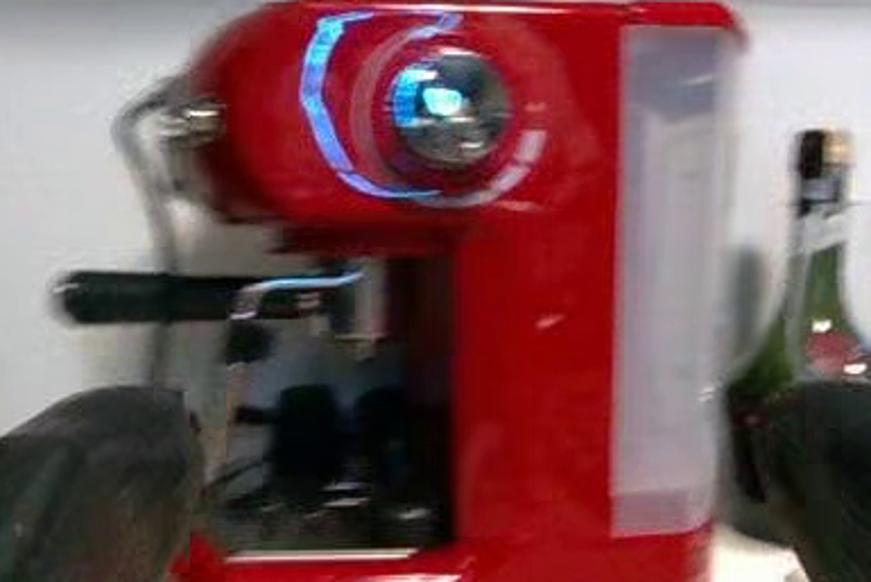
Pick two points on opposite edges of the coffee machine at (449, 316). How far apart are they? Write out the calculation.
True size ≈ 31.5 cm
Opposite edges: (57, 293), (718, 333)
Size in pixels = √((718 − 57)² + (333 − 293)²) = 662 px
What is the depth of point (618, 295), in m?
0.389
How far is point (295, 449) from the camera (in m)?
0.551
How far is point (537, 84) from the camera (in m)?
0.376
